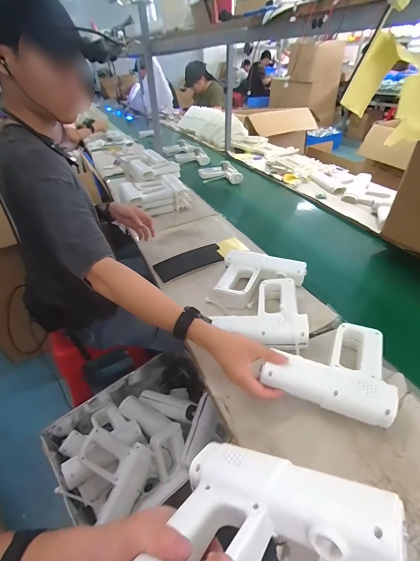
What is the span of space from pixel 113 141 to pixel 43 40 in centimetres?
202.1

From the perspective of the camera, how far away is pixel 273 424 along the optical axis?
473mm

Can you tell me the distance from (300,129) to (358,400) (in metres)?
2.45

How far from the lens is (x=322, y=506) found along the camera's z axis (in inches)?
10.17

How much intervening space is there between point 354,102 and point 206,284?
53.0 cm

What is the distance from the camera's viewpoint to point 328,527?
0.25 meters

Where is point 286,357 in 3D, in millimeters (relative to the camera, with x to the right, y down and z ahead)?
(131, 132, 483)

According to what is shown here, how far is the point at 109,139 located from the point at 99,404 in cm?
218.0

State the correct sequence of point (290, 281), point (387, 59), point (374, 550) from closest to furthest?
point (374, 550), point (387, 59), point (290, 281)

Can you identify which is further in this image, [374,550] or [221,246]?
[221,246]

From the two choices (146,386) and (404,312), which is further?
(146,386)

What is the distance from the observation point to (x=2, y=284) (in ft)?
4.35

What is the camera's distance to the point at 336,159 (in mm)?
2353

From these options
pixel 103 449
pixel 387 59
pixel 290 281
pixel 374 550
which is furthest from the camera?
pixel 103 449

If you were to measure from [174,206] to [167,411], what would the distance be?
76.4 centimetres

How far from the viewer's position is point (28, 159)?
57.7 centimetres

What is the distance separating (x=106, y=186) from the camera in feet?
5.08

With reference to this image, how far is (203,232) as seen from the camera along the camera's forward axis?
3.325 feet

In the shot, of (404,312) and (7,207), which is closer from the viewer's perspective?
(7,207)

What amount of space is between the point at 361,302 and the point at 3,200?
44.95 inches

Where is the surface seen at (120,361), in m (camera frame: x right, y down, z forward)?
(-0.475, 0.428, 1.491)

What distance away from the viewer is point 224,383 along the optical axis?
1.814 ft

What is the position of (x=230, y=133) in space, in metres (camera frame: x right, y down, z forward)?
(0.131, -0.926, 1.771)
